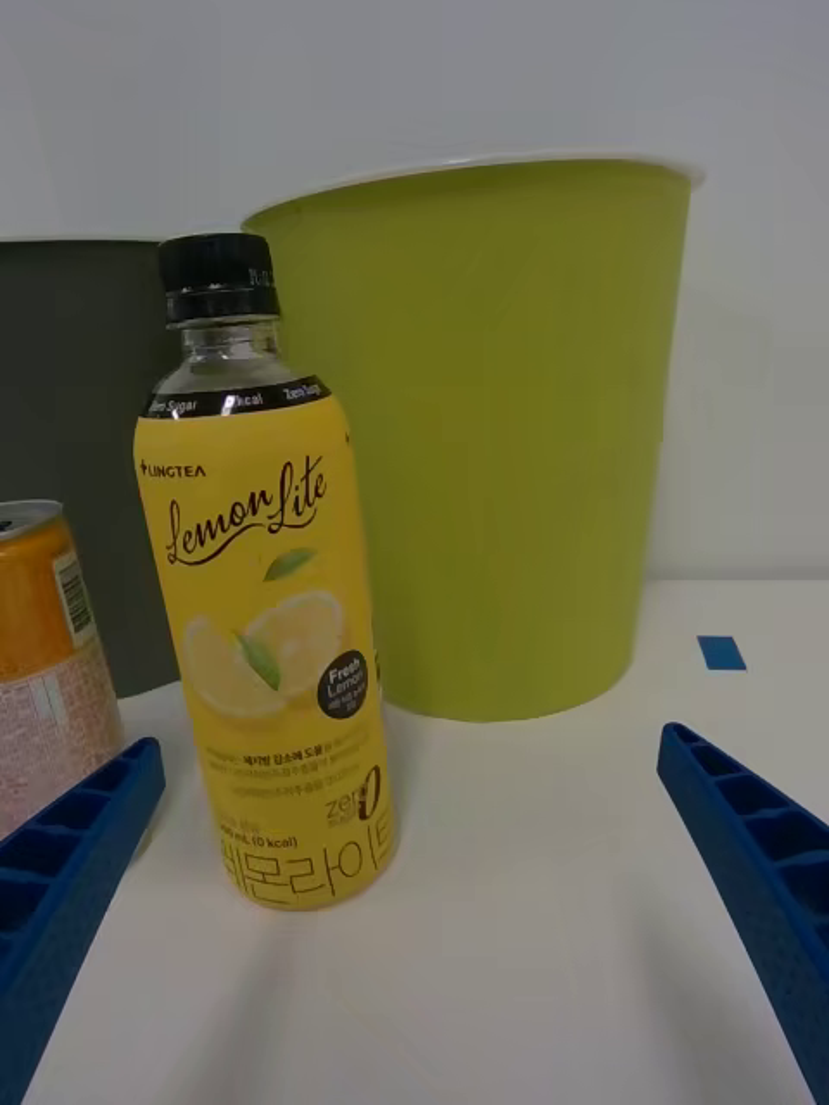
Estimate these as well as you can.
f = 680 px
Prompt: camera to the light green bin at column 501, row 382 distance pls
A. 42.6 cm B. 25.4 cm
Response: B

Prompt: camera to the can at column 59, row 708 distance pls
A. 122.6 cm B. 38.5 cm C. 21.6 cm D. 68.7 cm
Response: C

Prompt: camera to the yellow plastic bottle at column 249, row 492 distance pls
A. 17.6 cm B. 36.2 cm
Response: A

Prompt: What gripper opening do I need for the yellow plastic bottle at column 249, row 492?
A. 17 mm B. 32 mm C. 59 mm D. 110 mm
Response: C

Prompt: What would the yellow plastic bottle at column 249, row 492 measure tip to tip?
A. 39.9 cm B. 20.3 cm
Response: B

